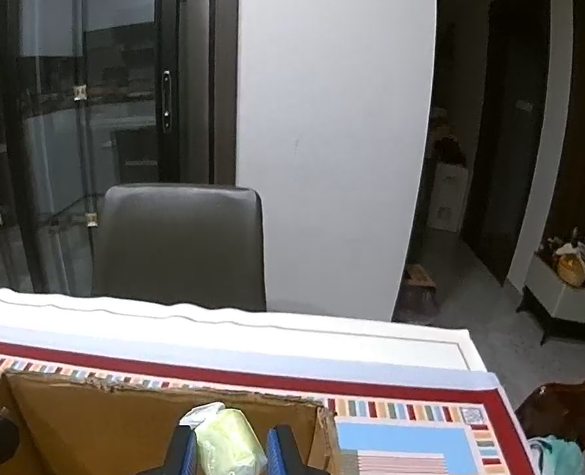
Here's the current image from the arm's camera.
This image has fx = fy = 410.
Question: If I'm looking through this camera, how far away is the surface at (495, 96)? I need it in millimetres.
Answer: Roughly 2875 millimetres from the viewpoint.

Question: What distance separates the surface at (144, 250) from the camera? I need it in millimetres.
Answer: The camera is 847 millimetres from the surface at (144, 250).

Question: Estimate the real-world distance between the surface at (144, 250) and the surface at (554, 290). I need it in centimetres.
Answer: Roughly 204.7 centimetres in a straight line.

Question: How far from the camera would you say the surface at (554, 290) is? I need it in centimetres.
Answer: Close to 187.3 centimetres.

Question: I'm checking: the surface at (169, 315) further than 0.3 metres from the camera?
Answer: yes

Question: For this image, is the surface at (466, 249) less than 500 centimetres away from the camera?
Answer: yes

